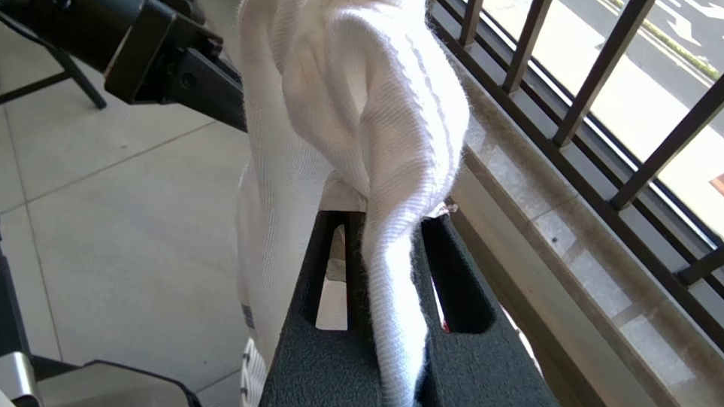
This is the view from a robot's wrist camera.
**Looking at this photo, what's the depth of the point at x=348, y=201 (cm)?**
Around 11.3 centimeters.

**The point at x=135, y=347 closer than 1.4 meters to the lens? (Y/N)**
Y.

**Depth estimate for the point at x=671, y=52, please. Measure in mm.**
Its depth is about 587 millimeters.

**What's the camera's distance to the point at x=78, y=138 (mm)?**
The depth is 1236 millimeters.

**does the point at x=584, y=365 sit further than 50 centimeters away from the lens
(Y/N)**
Y.

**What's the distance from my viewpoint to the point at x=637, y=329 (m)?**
0.694 meters from the camera.

